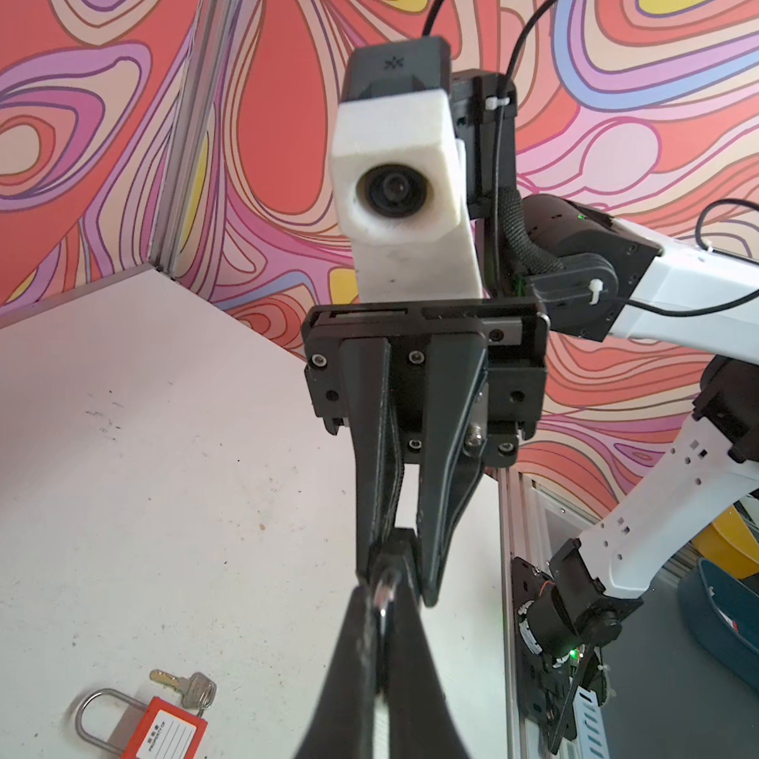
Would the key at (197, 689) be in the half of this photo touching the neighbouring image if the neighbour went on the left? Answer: yes
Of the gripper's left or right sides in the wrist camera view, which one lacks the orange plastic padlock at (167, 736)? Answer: right
